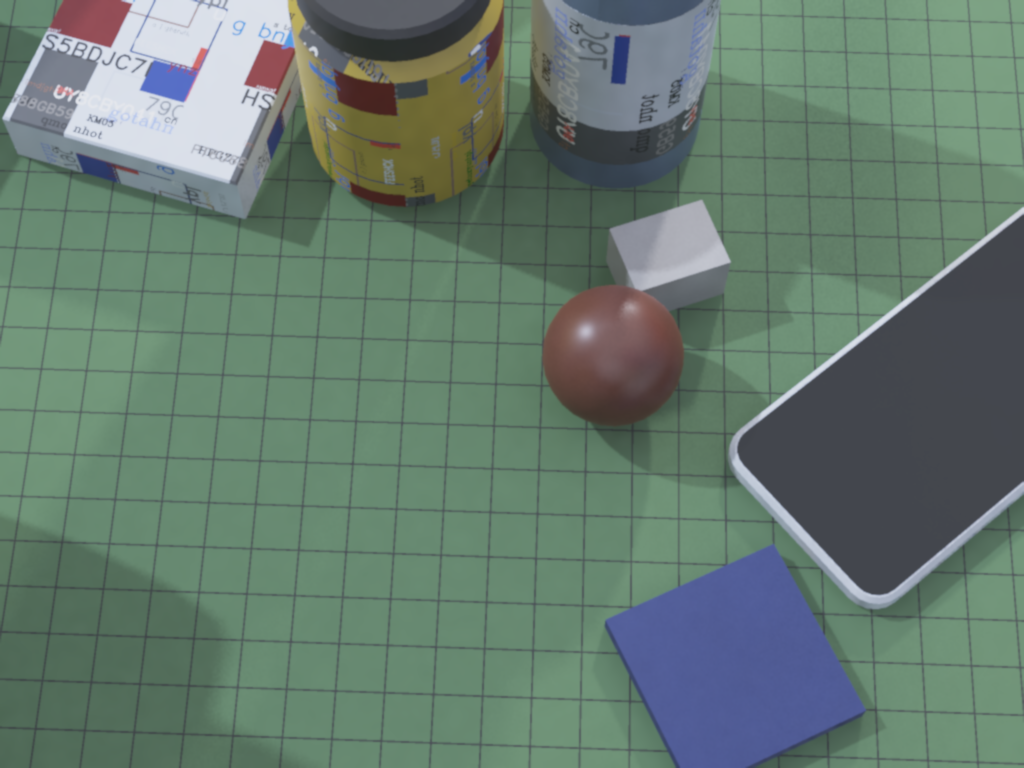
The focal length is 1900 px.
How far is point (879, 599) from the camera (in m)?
0.558
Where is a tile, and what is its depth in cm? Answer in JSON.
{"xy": [734, 666], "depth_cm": 55.0}
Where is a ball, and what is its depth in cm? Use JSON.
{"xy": [613, 355], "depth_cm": 55.4}
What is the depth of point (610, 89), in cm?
57.2
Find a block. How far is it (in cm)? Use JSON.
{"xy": [670, 256], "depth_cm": 59.0}
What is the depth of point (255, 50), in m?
0.619
